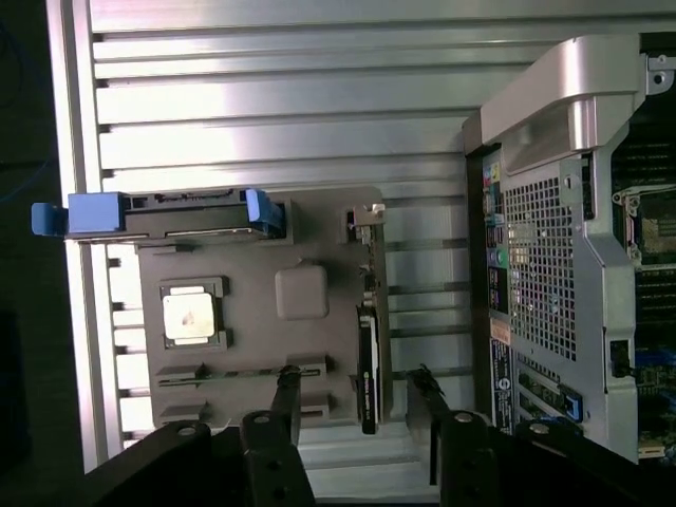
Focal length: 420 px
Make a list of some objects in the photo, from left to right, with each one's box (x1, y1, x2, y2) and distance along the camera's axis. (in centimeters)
- gray motherboard mockup: [137, 187, 391, 433]; 37.1 cm
- silver computer case: [464, 35, 673, 461]; 27.6 cm

